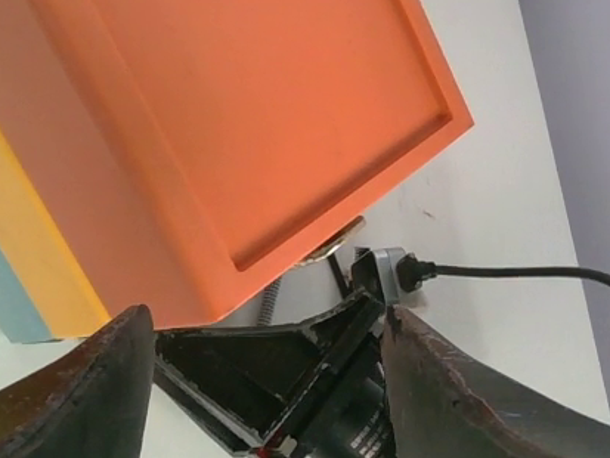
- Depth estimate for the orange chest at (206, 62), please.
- 20.0 cm
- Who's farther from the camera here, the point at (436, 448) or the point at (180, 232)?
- the point at (180, 232)
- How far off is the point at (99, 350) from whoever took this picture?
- 10.8 cm
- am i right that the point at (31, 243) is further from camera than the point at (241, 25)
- yes
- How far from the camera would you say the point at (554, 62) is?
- 82.0 cm
